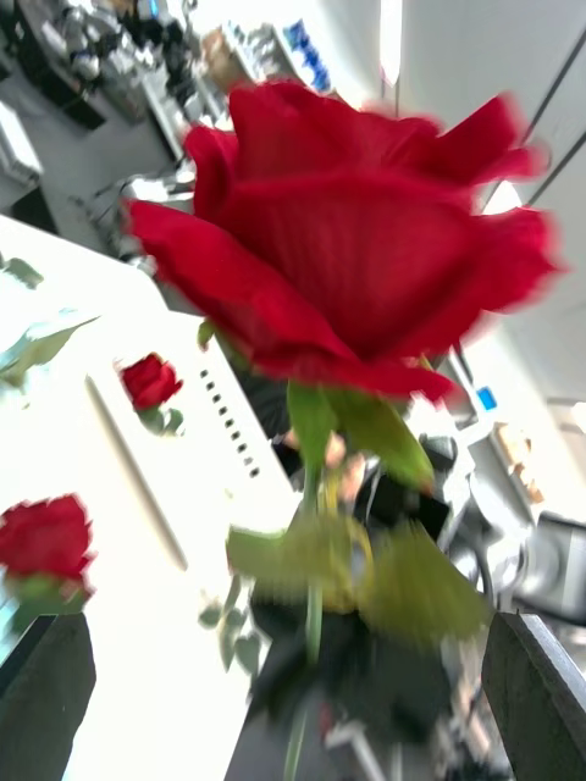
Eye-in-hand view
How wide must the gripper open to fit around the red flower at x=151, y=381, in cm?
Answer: 7.2 centimeters.
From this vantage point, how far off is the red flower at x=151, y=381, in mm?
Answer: 670 millimeters.
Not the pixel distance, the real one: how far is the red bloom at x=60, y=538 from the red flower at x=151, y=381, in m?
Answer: 0.322 meters.
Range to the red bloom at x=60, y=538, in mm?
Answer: 375 millimeters.
